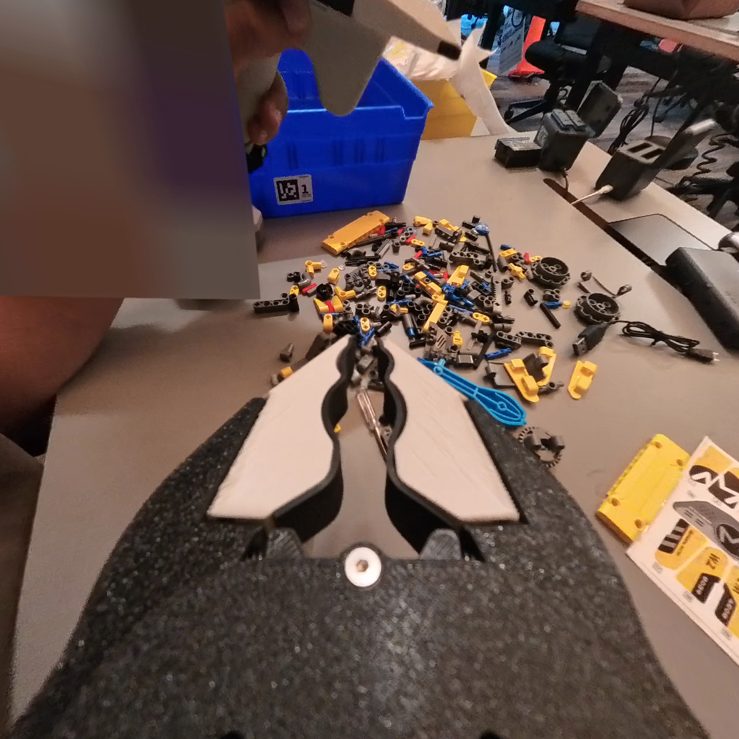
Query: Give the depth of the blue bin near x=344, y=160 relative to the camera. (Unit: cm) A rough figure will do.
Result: 33
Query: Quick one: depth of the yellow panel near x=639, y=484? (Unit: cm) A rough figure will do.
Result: 21
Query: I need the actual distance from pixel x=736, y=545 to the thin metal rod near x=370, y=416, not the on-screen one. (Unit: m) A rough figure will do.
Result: 0.25
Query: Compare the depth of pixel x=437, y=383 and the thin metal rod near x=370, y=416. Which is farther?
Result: thin metal rod near x=370, y=416
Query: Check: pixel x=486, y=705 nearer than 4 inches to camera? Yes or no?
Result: Yes
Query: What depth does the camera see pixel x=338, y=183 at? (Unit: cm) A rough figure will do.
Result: 35
